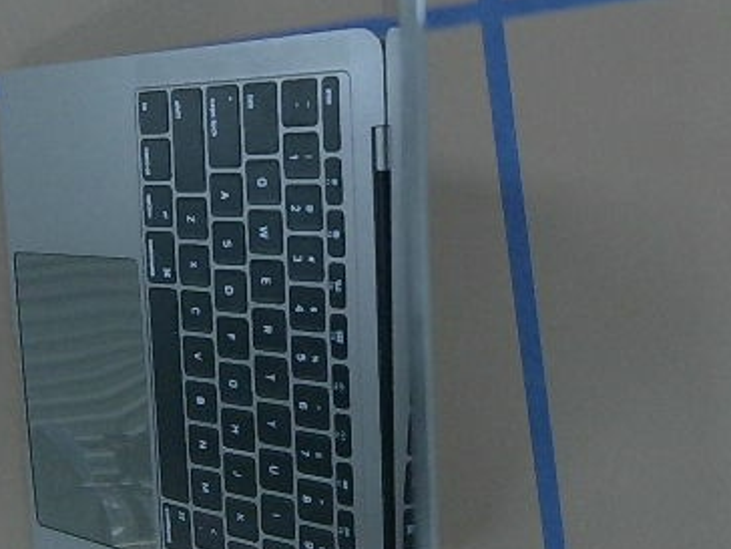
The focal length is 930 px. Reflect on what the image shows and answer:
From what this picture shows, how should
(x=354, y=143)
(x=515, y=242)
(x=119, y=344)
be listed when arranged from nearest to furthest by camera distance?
(x=354, y=143) → (x=119, y=344) → (x=515, y=242)

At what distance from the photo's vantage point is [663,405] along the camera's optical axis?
433 mm

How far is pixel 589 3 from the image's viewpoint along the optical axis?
411mm

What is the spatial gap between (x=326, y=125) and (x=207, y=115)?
55 mm

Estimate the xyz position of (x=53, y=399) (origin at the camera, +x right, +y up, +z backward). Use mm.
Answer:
(-143, -57, -426)

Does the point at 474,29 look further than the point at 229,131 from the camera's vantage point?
Yes

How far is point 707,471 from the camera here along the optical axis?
1.423ft

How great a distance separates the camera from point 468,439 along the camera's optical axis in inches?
17.40

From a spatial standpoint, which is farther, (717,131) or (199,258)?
(717,131)

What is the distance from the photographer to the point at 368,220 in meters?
0.322

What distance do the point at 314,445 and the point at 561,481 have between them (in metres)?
0.147

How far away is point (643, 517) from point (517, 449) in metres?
0.068

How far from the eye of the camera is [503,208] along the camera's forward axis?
426mm

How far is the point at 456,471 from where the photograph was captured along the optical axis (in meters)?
0.438

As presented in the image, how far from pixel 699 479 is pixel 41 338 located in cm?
31.2

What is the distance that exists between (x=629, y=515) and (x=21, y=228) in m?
0.313

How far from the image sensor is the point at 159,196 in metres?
0.373

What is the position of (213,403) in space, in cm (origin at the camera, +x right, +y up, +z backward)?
(-6.0, -5.1, -37.0)

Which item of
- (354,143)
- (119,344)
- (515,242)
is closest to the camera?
(354,143)

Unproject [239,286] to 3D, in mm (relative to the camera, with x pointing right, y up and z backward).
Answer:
(-48, -5, -357)

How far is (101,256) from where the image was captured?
39.7 cm

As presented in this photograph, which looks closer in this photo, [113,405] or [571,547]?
[113,405]

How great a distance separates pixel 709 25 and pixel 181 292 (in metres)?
0.256
